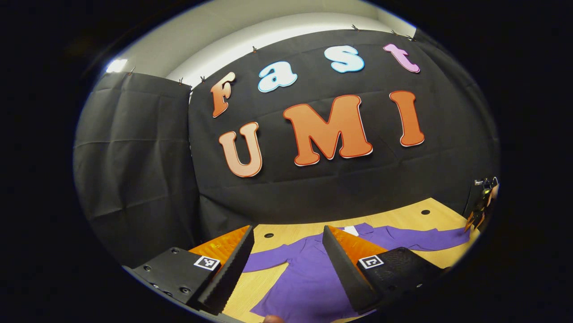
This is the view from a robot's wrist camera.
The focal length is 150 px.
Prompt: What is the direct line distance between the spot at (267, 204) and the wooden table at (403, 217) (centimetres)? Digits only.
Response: 81.0

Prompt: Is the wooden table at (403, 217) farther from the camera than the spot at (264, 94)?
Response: no

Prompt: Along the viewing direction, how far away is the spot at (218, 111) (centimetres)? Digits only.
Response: 88.1

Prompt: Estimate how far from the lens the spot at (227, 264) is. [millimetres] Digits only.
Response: 69

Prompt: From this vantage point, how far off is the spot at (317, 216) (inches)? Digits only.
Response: 30.8

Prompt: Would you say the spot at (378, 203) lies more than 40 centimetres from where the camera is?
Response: yes

